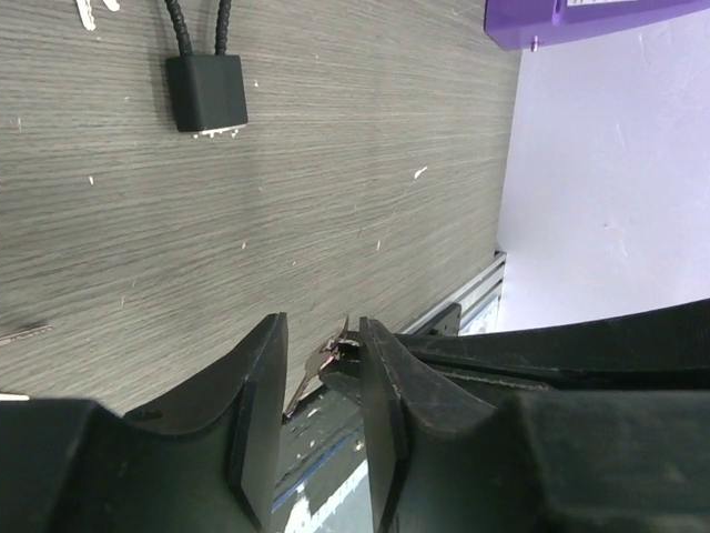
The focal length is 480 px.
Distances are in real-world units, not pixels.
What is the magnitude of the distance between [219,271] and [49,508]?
23.5 cm

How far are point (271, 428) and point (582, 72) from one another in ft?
2.277

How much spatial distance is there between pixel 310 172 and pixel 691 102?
543mm

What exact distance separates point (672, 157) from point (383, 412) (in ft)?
2.268

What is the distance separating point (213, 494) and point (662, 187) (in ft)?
2.375

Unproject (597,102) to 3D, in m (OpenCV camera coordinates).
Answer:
(0.319, -0.216, 0.646)

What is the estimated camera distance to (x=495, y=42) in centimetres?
54.9

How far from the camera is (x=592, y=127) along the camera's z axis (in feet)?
2.152

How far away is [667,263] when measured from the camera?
65.6 centimetres

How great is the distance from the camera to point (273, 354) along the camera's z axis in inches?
4.27

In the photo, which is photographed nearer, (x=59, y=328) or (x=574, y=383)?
(x=574, y=383)

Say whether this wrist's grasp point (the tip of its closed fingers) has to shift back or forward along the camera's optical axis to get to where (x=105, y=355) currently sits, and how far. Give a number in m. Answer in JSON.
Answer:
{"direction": "forward", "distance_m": 0.058}

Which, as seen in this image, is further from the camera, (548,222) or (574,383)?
(548,222)

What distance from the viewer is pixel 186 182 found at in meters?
0.226

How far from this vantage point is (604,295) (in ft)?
2.321

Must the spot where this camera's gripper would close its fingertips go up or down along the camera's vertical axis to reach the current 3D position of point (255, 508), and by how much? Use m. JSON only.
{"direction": "down", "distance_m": 0.022}

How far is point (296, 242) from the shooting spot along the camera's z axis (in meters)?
0.310

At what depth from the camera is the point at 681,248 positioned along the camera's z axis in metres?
0.644

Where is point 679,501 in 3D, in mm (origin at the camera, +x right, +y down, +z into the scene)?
(20, 15, 31)

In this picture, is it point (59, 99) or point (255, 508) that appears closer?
point (255, 508)

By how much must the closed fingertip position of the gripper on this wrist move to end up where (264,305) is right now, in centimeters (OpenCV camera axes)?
(-4.5, 0.6, 14.6)

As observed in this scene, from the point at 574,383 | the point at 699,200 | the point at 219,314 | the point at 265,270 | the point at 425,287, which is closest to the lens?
the point at 574,383

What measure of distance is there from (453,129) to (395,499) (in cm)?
47.5

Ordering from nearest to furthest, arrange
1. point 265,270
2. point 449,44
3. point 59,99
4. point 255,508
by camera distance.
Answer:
point 255,508, point 59,99, point 265,270, point 449,44

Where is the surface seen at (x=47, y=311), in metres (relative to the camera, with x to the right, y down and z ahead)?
(-0.122, 0.018, 0.181)

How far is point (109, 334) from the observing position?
20.7cm

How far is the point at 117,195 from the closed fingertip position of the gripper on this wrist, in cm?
11.3
